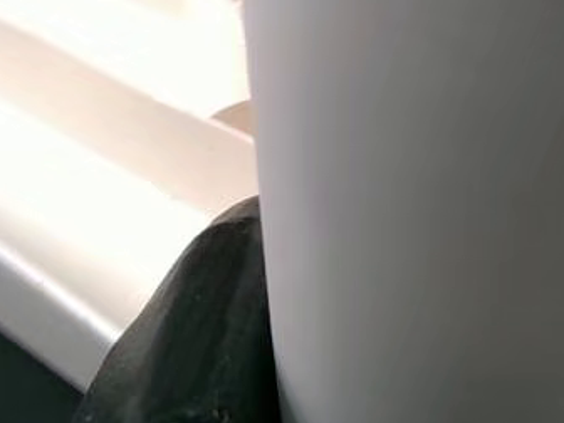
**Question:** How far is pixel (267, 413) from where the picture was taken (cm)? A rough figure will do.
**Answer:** 6

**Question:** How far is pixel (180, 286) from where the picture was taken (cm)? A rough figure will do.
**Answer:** 7

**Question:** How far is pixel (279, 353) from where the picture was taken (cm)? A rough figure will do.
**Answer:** 6

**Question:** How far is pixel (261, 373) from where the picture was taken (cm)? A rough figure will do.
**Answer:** 6

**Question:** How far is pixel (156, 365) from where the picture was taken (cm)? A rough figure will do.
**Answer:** 6

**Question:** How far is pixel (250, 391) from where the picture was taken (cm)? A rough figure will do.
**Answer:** 6

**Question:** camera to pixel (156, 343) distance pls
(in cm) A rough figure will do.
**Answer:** 6

